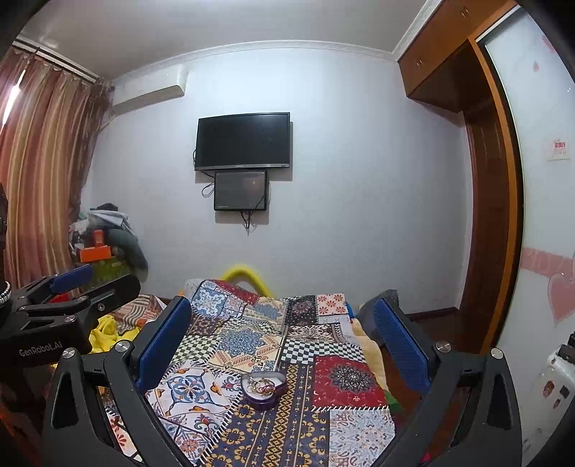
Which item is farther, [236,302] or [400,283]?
[400,283]

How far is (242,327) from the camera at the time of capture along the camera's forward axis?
665 millimetres

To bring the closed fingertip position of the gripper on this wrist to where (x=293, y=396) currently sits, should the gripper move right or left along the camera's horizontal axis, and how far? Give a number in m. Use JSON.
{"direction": "right", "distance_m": 0.025}

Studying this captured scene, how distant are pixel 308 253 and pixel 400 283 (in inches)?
32.74

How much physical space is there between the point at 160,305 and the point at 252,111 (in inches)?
59.07

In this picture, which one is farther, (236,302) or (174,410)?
(236,302)

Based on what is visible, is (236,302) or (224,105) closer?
(236,302)

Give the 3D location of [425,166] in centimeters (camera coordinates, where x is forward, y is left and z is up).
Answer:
(150.0, -121.3, 59.3)

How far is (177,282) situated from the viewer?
1708 millimetres

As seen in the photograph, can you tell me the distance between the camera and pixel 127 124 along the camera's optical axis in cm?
157.3

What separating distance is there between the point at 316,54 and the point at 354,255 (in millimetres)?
1755

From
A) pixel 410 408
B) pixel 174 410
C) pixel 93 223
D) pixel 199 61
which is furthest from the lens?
pixel 199 61

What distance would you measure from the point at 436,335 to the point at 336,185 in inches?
59.11

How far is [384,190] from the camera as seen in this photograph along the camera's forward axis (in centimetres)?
154.5

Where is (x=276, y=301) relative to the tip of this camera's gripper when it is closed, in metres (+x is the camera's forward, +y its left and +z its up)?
(0.890, 0.019, -0.264)

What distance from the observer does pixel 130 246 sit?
152.8cm

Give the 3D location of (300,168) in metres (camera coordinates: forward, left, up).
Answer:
(1.561, -0.145, 0.506)

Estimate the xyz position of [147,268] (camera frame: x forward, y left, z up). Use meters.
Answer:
(1.706, 1.178, -0.268)

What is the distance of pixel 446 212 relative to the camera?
1532 mm

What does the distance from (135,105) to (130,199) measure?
95.9 cm

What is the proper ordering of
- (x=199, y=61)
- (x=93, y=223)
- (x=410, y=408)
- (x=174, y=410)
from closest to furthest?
(x=174, y=410) → (x=410, y=408) → (x=93, y=223) → (x=199, y=61)

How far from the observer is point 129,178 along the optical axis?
5.330 ft

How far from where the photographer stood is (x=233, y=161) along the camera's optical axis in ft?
4.94

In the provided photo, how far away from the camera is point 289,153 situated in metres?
1.49

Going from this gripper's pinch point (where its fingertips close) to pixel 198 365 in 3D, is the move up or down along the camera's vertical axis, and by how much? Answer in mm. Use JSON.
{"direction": "down", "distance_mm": 268}

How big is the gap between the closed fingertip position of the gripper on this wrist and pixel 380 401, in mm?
406

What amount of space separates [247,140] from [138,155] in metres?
1.04
